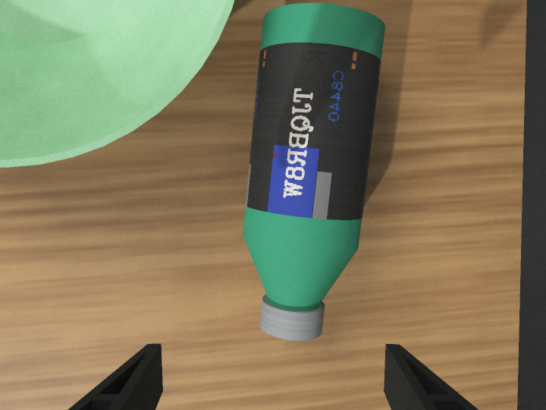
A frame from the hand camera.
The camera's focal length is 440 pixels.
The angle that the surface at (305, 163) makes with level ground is 14°.
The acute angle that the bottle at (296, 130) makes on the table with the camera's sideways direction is 84°.
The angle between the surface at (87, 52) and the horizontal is 37°.
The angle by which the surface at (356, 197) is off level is 41°.
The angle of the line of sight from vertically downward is 10°.
